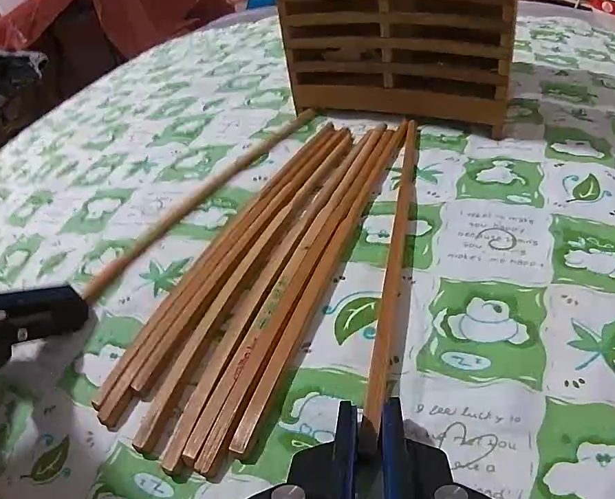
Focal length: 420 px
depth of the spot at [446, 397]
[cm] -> The depth is 12.2 cm.
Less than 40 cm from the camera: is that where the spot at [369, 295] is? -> Yes
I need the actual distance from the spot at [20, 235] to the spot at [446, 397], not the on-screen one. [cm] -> Estimated: 29.9 cm.
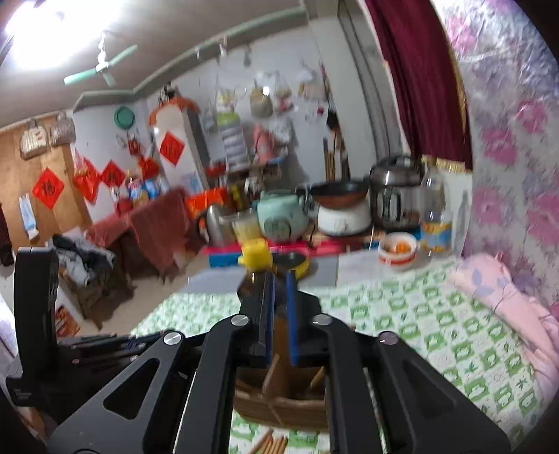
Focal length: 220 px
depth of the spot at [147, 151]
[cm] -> The depth is 252.6 cm.
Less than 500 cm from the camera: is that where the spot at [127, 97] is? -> Yes
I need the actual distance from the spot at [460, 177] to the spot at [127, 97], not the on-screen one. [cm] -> Estimated: 344.8 cm.
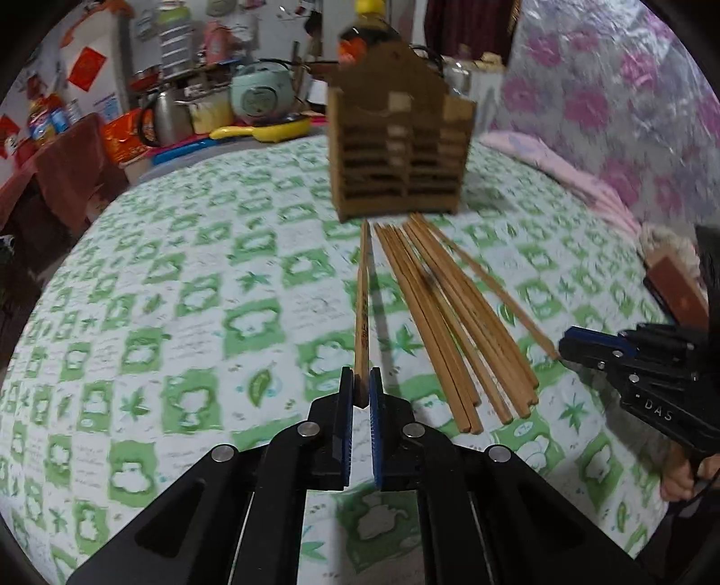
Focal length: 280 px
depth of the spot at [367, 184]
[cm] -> The depth is 25.6 cm.
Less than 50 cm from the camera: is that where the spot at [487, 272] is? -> Yes
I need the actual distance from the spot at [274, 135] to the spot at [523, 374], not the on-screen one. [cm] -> Estimated: 66.6 cm.
